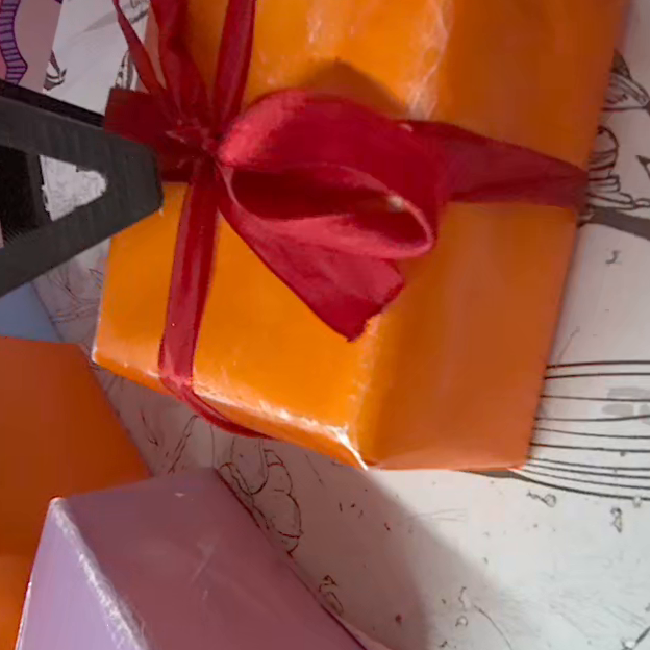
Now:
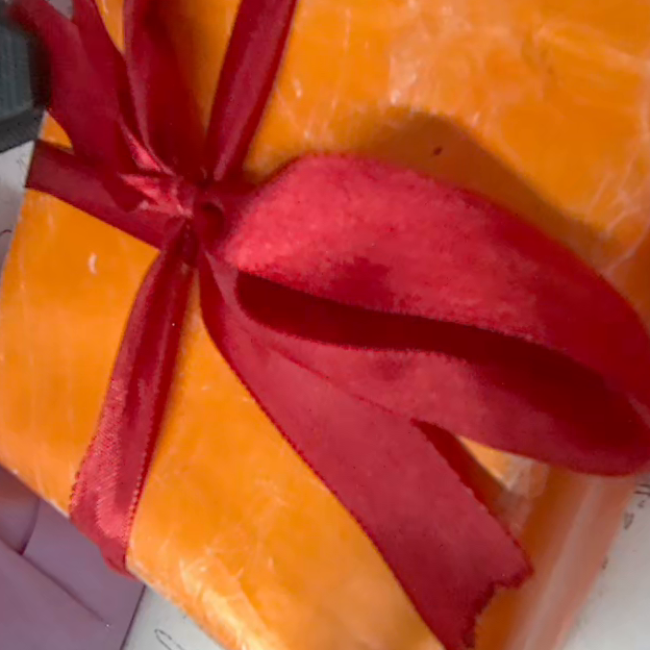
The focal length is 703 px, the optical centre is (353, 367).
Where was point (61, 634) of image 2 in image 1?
out of view
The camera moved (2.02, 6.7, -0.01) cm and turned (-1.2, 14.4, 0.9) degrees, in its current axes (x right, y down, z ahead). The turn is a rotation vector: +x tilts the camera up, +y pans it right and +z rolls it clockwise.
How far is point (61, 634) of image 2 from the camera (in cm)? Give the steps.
Match in image 1: out of view, so can't triangulate
Depth by eye ≈ 21.2 cm
